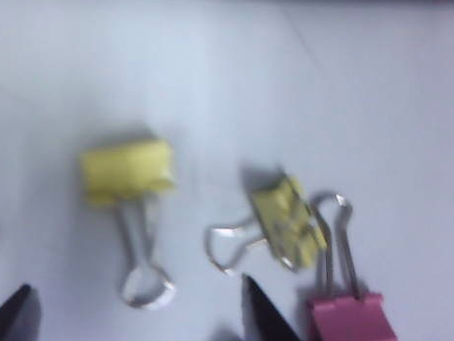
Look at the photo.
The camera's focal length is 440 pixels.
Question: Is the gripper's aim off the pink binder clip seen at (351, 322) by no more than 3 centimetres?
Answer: No.

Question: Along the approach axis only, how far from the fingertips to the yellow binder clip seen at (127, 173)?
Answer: 3.6 centimetres.

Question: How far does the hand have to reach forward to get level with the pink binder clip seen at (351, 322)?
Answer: 2.6 centimetres.

